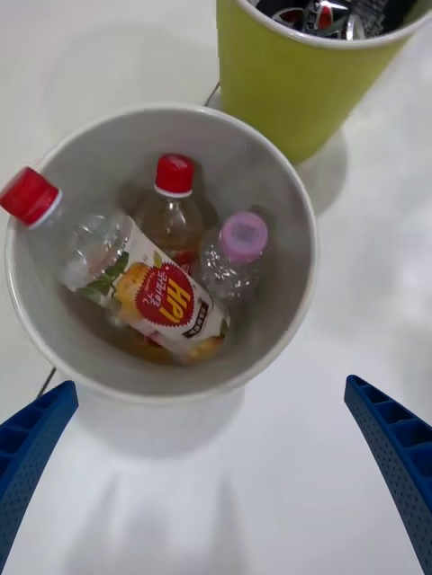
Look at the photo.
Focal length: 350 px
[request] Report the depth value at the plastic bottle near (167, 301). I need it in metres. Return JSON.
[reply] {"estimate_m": 0.264}
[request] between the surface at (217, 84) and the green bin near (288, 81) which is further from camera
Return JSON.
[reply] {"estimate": "surface at (217, 84)"}
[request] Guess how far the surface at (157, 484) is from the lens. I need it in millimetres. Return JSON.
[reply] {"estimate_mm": 420}
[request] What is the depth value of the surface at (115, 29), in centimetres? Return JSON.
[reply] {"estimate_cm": 51.6}
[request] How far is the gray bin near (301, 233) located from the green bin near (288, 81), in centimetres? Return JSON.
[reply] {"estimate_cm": 15.8}
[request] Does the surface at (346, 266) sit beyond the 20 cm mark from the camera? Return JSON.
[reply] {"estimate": true}
